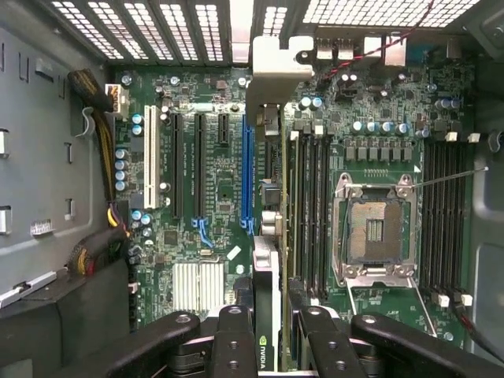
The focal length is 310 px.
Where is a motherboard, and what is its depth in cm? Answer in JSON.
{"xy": [373, 131], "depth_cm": 27.4}
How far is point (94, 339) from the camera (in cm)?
19.5
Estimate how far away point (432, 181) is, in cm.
25.0
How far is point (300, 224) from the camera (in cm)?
27.5
